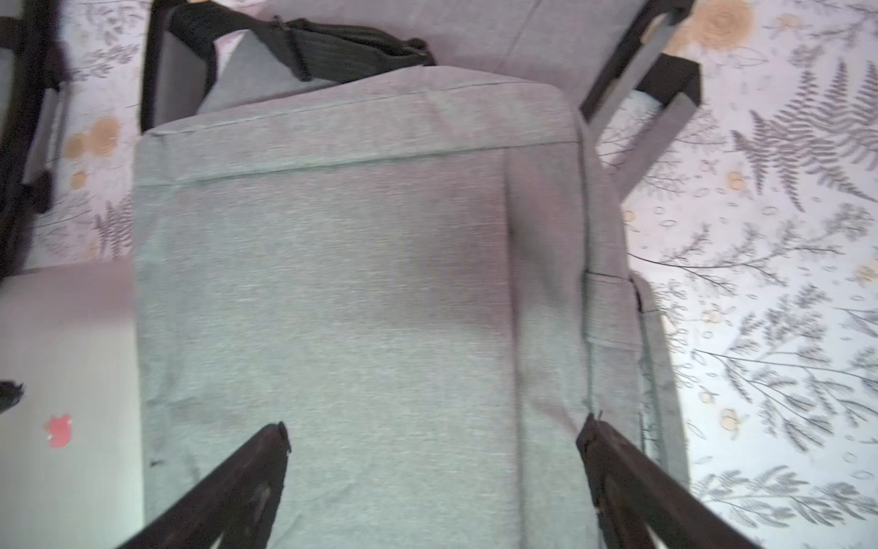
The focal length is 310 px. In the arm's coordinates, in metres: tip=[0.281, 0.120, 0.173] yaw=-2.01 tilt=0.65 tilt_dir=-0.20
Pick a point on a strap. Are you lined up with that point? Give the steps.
Strap: pixel (330, 52)
Spot straight below the gripper: (461, 390)
Error right in the image ~ -0.097 m
Error up in the image ~ 0.222 m
Image right, in the arm's axes = (cos(yaw), sin(yaw)) = (cos(-2.01), sin(-2.01)) = (-0.425, -0.905)
Image up, in the arm's axes = (-sin(yaw), cos(yaw)) = (0.905, -0.425)
Move = error right * image right + error up * image up = -0.097 * (-0.425, -0.905) + 0.222 * (0.905, -0.425) = (0.242, -0.007) m
New position = tip + move = (0.281, 0.120) + (0.242, -0.007) = (0.523, 0.113) m
Distance to move = sqrt(0.242**2 + (-0.007)**2) = 0.242 m
Lined up (within 0.02 m)? 0.242 >= 0.02, so no
